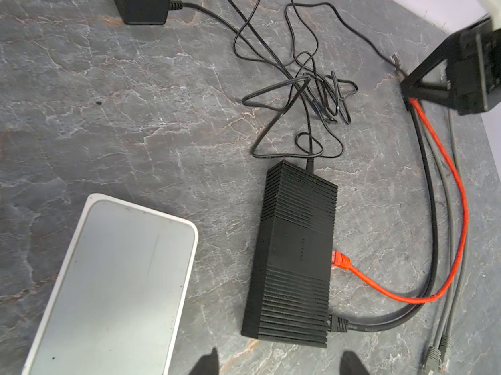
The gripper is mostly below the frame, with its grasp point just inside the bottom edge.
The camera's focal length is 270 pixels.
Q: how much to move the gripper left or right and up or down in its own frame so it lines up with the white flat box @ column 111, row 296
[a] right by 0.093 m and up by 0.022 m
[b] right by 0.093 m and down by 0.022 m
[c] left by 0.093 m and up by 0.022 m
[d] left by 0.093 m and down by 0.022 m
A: d
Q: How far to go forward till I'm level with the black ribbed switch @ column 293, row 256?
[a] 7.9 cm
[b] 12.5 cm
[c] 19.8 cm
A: b
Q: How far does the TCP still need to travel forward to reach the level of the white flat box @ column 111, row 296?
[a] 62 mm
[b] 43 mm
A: a
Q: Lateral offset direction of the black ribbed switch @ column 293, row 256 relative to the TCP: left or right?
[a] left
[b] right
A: b
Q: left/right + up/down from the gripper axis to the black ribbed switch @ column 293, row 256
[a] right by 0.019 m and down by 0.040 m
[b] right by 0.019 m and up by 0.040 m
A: a
